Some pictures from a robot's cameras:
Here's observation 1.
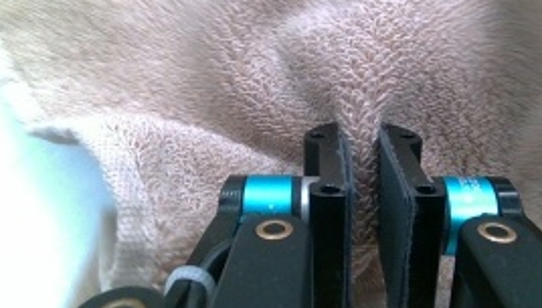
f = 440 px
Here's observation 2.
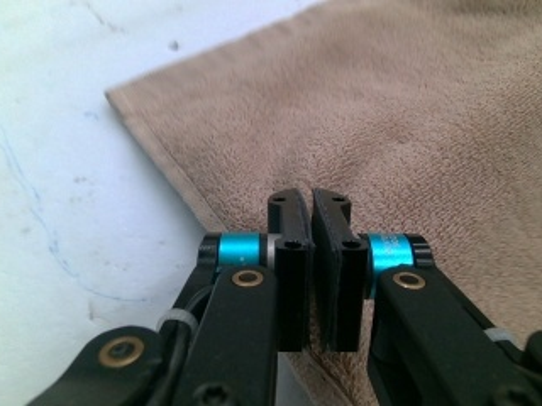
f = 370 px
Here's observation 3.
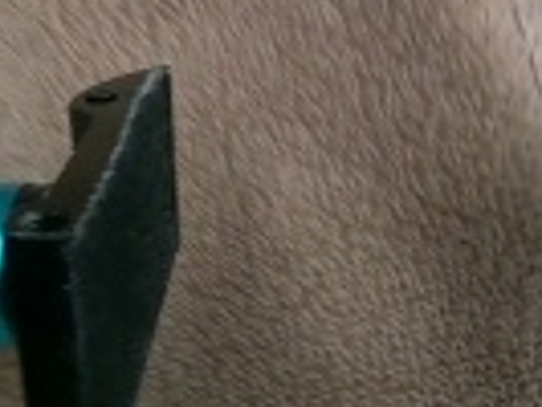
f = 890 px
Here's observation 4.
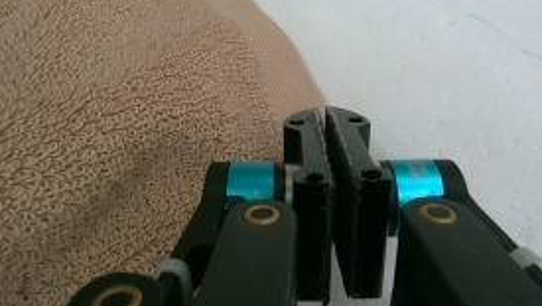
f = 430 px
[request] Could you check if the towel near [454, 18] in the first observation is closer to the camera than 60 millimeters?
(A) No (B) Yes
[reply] A
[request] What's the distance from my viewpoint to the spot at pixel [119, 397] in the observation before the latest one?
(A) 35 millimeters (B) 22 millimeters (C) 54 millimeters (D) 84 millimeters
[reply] D
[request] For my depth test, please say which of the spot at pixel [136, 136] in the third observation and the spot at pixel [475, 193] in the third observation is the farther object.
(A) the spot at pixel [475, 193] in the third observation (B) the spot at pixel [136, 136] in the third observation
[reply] A
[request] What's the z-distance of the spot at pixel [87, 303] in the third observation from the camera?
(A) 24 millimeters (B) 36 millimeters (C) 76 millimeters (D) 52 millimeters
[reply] C
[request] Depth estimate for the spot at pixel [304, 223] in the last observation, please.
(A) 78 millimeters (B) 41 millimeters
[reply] A
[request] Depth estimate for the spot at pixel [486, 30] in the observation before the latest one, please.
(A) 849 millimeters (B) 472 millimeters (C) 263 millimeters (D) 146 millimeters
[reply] D
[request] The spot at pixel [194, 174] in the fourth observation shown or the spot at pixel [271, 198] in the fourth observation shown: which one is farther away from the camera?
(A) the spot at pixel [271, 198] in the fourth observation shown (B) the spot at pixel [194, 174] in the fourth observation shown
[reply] B
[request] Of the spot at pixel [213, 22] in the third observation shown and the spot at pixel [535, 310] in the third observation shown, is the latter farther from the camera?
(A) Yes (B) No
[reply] B
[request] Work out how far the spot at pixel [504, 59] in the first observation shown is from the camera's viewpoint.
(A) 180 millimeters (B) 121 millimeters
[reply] B
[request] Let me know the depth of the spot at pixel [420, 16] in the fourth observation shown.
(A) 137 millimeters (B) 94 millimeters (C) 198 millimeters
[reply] A
